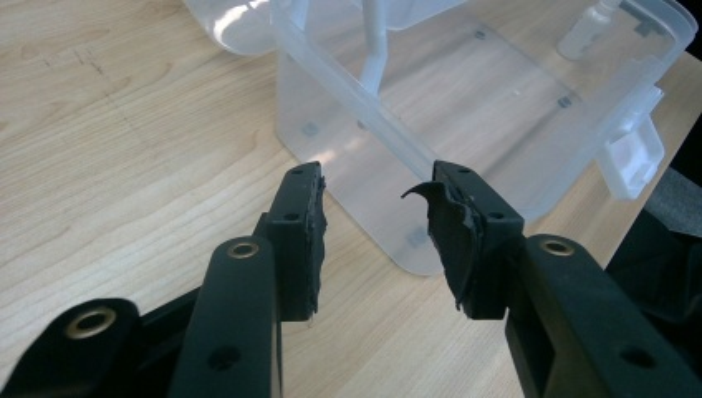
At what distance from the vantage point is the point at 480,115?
13.35 inches

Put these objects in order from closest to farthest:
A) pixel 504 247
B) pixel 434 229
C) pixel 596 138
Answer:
pixel 504 247, pixel 434 229, pixel 596 138

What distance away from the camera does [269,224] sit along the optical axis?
0.08m

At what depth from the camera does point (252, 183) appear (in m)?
0.25

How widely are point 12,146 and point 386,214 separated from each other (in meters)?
0.25

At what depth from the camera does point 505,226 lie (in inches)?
3.15

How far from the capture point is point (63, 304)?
194 millimetres

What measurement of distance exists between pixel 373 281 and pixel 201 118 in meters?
0.18

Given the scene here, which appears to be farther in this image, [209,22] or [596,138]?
[209,22]

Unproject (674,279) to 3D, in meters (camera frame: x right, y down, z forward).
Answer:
(0.303, 0.075, 0.334)

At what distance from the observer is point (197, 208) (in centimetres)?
23.7

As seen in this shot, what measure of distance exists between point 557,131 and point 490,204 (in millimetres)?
322

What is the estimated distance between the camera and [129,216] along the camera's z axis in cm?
22.5

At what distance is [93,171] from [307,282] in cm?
22.1

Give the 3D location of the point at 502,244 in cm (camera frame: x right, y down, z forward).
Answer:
(3.4, 1.0, 8.1)

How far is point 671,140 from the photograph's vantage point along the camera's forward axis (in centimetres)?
38.8

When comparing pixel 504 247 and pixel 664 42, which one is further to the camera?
pixel 664 42

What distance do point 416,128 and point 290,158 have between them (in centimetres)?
11.4

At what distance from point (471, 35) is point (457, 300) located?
1.284ft

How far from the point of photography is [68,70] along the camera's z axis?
0.27 meters

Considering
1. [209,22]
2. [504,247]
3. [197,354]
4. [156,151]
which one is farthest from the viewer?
[209,22]

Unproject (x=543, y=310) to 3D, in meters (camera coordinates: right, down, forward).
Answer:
(0.034, 0.020, 0.064)
